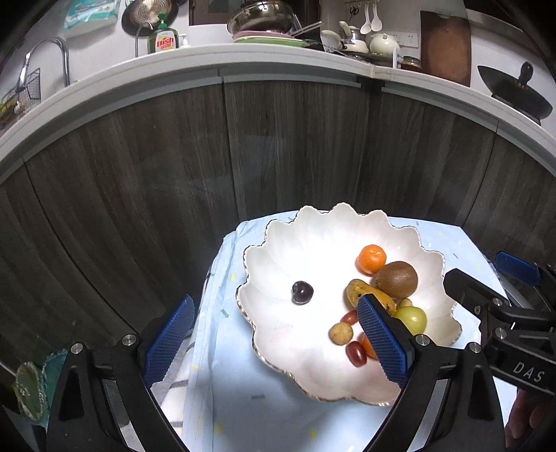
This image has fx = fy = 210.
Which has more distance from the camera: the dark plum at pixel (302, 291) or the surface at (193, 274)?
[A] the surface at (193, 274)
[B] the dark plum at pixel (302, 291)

A

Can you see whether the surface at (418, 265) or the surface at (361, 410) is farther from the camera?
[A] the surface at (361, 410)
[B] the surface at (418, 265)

B

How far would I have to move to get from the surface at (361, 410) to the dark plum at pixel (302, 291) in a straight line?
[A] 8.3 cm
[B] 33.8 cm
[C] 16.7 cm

C

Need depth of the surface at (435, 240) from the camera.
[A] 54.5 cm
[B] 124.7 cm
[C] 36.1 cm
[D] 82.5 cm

C

